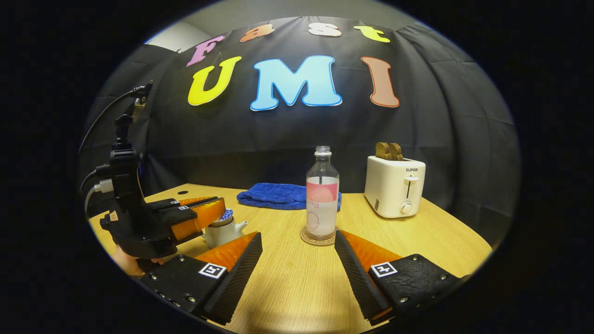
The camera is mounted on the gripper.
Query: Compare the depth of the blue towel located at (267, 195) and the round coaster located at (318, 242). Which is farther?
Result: The blue towel.
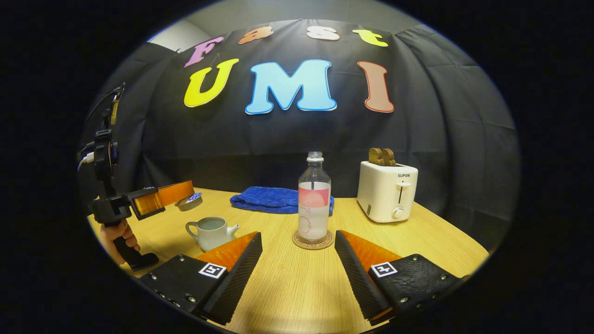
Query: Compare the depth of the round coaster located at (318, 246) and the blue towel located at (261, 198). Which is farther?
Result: The blue towel.
